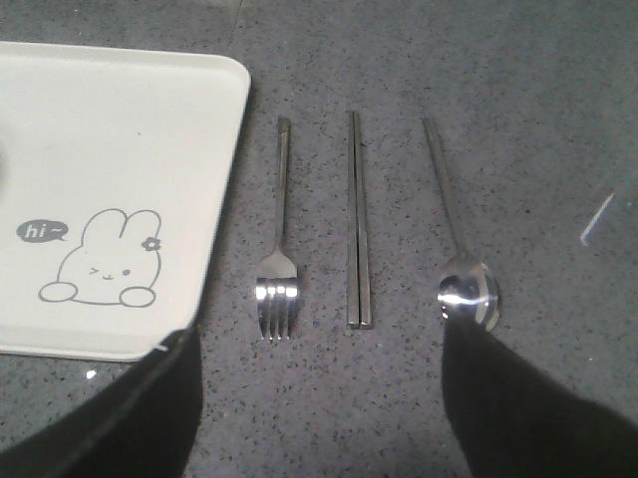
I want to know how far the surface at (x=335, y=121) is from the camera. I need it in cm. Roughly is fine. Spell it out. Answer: Thirty-nine centimetres
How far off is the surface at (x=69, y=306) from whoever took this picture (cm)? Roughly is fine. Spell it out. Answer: Twenty-nine centimetres
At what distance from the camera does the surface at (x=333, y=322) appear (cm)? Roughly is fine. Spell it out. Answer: Twenty-nine centimetres
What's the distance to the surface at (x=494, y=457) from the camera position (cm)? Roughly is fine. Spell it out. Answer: Nine centimetres
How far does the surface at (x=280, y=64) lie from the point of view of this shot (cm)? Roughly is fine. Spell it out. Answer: Forty-three centimetres
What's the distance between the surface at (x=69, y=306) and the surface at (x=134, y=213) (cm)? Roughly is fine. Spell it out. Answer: Seven centimetres
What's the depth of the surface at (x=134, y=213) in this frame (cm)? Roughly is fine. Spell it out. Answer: Thirty-three centimetres
